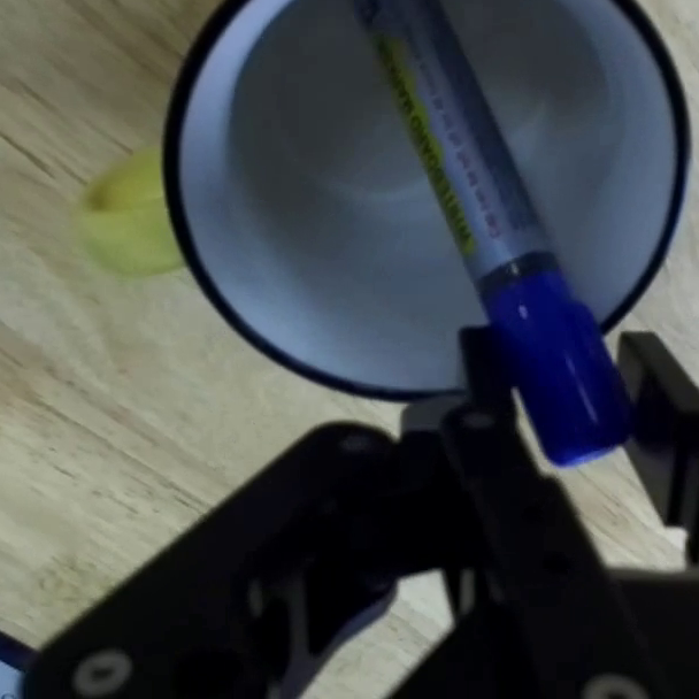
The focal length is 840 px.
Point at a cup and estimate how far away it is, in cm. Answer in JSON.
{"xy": [320, 254], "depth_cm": 20.3}
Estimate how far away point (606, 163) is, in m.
0.181
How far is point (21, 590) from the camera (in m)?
0.322
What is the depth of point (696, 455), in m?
0.133
